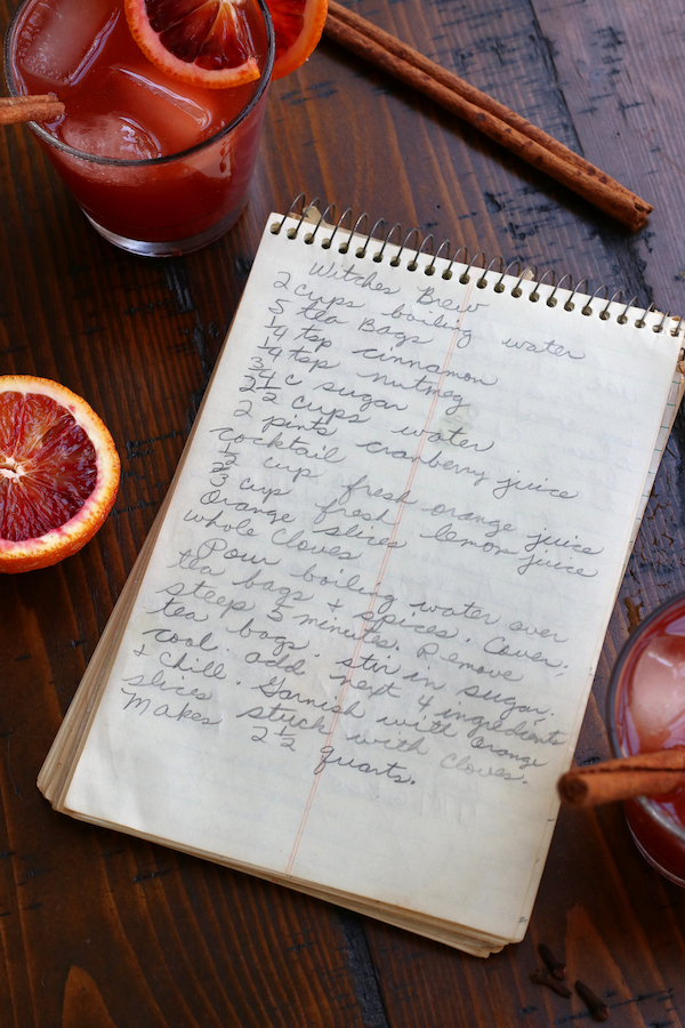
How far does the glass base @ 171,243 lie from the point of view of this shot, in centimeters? roughly 43.0 cm
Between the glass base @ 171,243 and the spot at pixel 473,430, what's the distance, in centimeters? roughly 13.4 cm
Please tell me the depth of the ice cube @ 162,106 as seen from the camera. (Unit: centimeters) roughly 39.1 cm
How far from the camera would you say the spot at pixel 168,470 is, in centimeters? roughly 42.6 cm
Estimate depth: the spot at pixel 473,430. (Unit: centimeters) roughly 42.0 cm
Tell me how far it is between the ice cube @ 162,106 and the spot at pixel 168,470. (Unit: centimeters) roughly 12.9 cm
